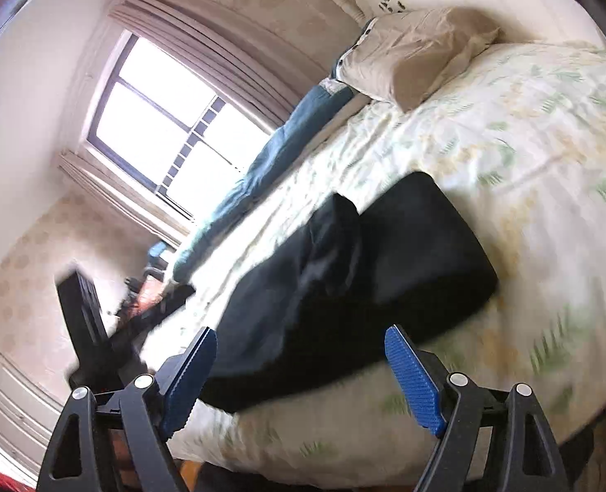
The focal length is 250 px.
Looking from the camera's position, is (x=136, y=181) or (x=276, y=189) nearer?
(x=276, y=189)

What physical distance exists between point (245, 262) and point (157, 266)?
1.913m

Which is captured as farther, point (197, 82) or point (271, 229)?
point (197, 82)

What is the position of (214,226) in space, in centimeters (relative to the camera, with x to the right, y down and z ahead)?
(-40.7, -9.2, 111.1)

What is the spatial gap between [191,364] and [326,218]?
20.5cm

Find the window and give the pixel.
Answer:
(167, 126)

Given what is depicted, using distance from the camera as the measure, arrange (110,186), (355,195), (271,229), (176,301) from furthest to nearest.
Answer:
(110,186), (271,229), (355,195), (176,301)

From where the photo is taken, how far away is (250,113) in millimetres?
1453

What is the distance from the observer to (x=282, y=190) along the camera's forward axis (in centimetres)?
80.4

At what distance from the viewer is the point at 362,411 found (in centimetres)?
17.2

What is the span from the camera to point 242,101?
1.405m

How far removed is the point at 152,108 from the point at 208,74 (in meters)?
0.713

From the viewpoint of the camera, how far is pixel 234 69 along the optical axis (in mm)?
1311

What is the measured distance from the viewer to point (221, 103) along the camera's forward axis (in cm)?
157.9

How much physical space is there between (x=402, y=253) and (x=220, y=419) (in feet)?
1.138

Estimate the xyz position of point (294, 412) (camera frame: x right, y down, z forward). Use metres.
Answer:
(-0.009, 0.174, 0.223)

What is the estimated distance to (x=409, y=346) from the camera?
0.089 m

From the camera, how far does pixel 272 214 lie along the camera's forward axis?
72.1 centimetres
